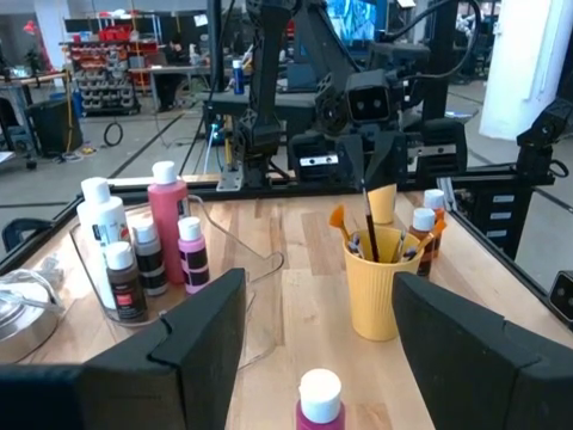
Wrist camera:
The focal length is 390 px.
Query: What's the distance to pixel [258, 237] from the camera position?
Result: about 0.677 m
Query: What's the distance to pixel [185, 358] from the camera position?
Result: about 0.060 m
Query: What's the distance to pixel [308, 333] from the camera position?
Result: about 0.455 m
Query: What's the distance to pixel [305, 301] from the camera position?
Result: about 0.511 m
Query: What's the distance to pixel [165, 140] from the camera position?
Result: about 4.137 m
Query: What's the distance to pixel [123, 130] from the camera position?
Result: about 4.458 m
